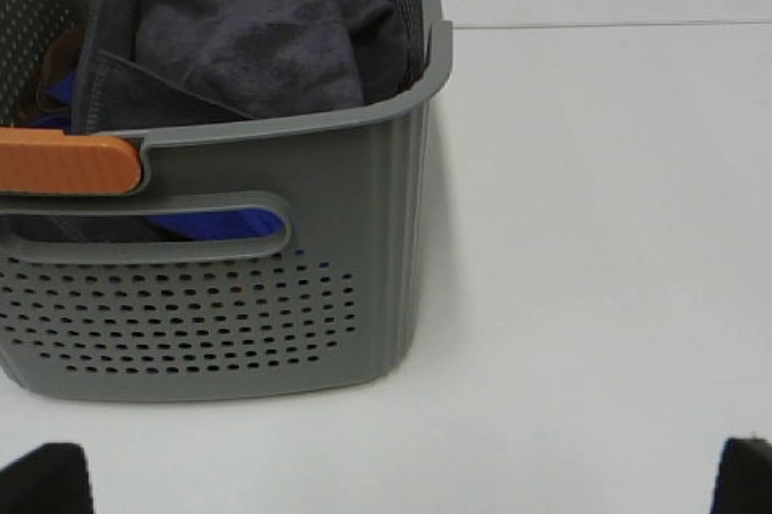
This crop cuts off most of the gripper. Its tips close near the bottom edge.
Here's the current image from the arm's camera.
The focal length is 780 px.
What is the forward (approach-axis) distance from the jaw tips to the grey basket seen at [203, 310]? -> 23.7cm
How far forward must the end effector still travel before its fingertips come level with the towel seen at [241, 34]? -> 41.2cm
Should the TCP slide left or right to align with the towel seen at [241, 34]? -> left
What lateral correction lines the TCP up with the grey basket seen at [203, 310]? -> left by 9.0cm
